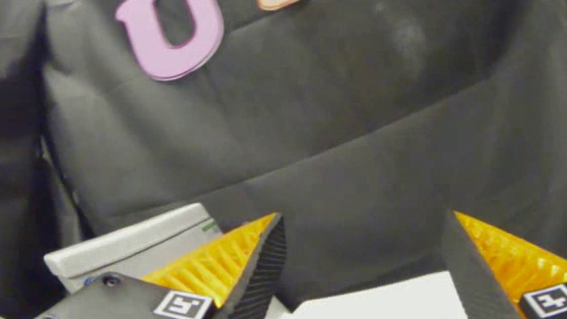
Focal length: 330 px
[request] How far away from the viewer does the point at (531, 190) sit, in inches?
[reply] About 25.8 in
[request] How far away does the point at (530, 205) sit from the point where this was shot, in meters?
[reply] About 0.654 m
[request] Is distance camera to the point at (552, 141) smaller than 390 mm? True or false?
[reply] False
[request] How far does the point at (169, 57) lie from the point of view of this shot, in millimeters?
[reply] About 768 mm
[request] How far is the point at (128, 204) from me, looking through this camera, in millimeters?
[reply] About 819 mm
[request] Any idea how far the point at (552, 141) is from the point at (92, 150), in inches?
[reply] About 47.0 in
